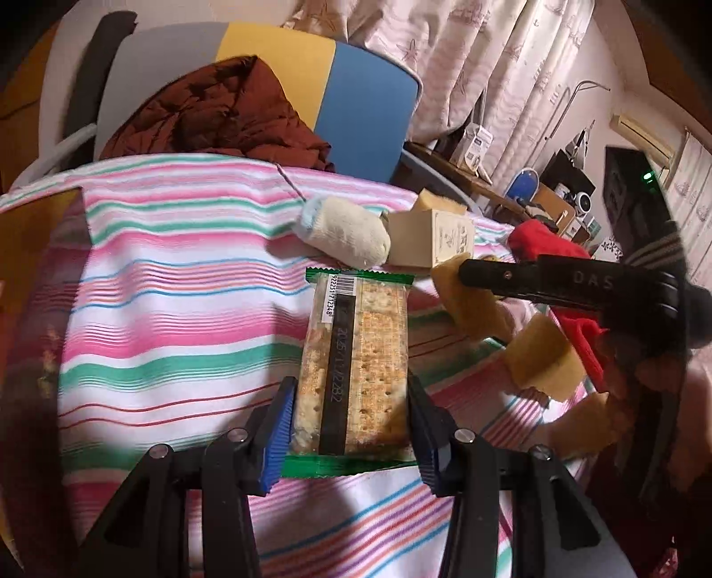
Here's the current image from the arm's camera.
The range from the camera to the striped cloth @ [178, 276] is 0.158 meters.
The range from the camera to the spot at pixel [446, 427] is 0.081 meters.
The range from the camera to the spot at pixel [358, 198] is 0.360 meters.
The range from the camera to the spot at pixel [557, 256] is 0.102 meters.
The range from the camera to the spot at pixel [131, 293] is 0.135 meters.
